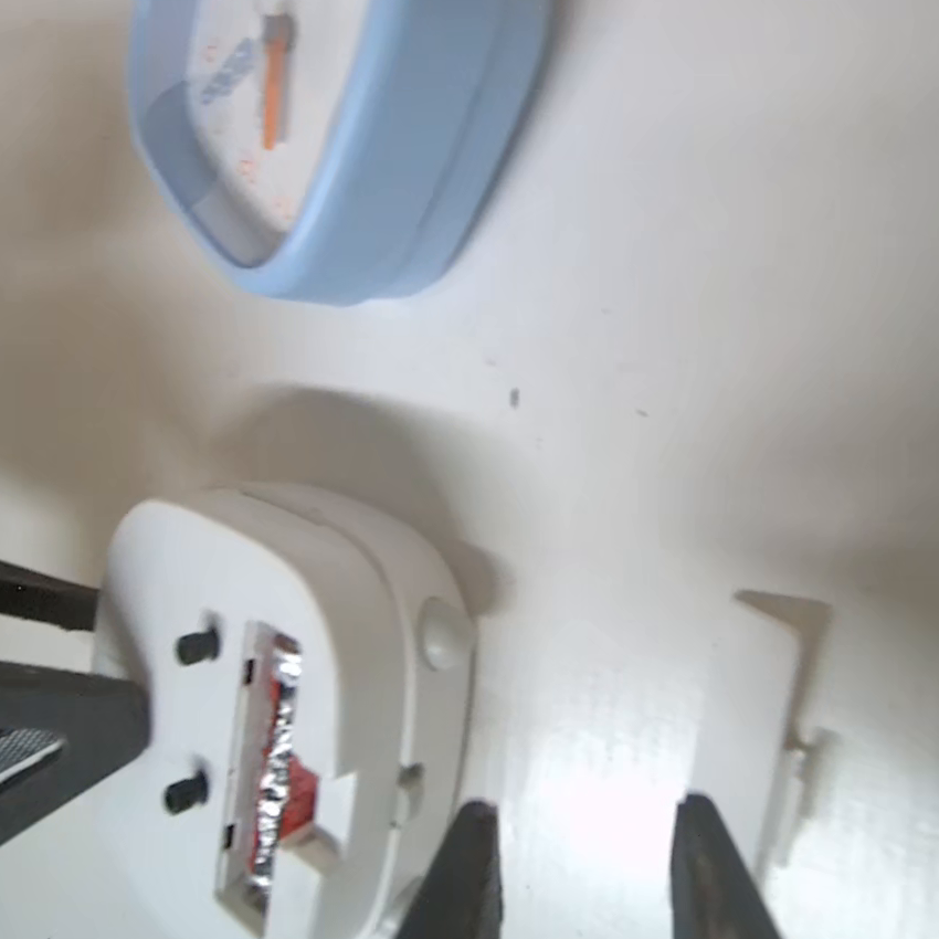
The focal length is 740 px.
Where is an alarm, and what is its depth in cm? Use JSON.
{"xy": [365, 599], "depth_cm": 14.8}
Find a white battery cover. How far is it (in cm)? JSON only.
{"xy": [748, 723], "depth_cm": 13.3}
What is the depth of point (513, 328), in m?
0.16
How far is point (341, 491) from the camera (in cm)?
18.4
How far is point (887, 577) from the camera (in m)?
0.12
